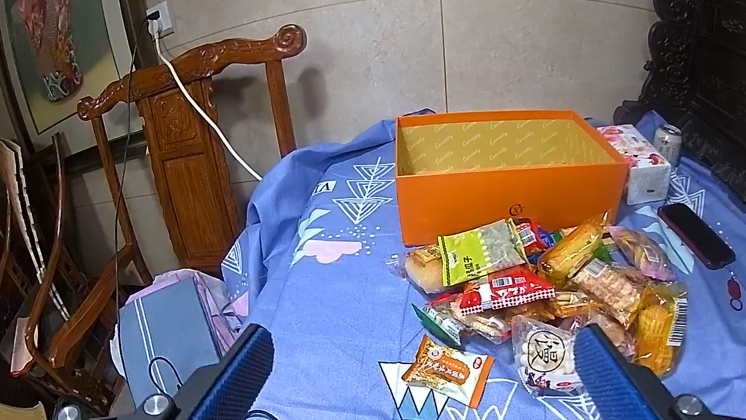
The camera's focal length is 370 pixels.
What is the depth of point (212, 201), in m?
0.711
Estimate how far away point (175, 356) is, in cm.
57.0
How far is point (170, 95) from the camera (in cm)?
60.6
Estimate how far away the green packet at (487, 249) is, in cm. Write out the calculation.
True size ≈ 9.7 cm
Endpoints: (442, 261), (521, 240)
Apparent size = √((521 - 442)² + (261 - 240)²) = 82 px
Distance = focal length · true size / apparent size = 370 · 9.7 / 82 = 43.8 cm
